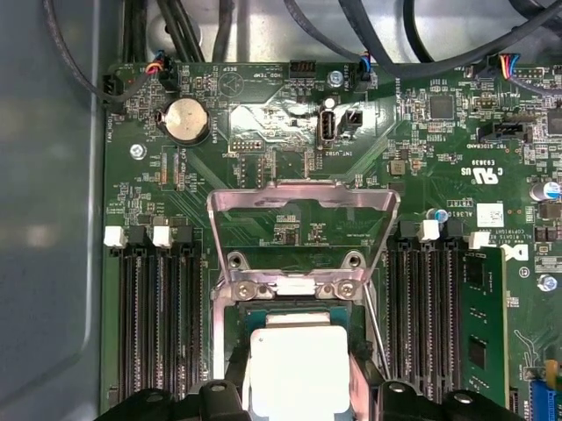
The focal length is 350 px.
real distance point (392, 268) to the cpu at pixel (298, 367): 6.2cm
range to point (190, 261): 16.0cm
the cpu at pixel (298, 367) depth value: 14.5cm
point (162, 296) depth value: 16.0cm
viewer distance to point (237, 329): 16.0cm
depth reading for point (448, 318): 16.0cm
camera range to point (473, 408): 9.4cm
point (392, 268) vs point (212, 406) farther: point (392, 268)
